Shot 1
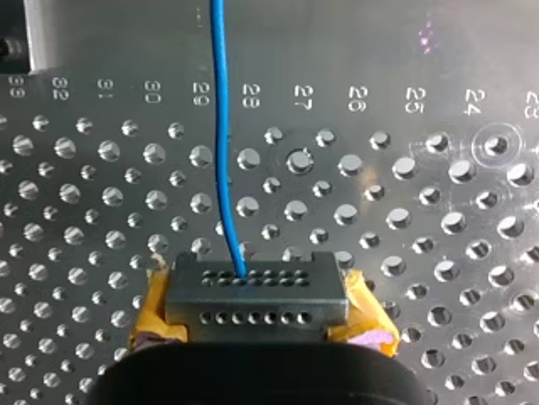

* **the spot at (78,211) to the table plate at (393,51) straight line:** 5.7 inches
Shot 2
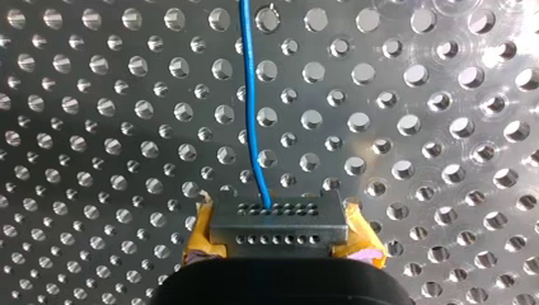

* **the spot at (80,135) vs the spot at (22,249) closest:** The spot at (80,135)
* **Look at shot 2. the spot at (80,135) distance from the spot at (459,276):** 7.7 inches
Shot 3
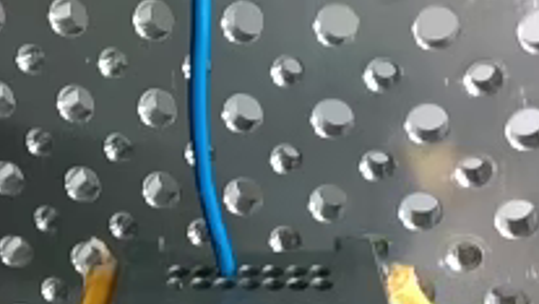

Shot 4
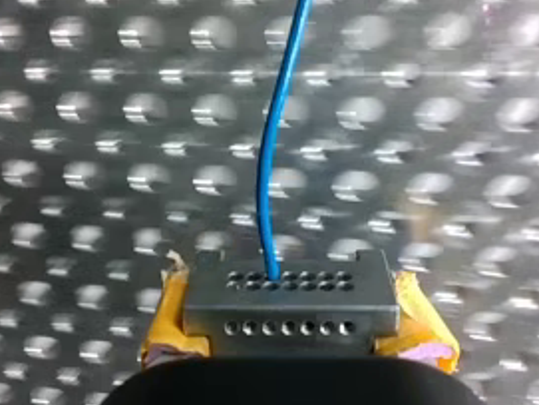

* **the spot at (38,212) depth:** 7.3 inches
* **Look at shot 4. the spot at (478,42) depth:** 5.7 inches
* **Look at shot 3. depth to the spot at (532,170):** 6.5 inches
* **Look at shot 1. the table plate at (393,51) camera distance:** 7.2 inches
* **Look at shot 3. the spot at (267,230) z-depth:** 7.2 inches
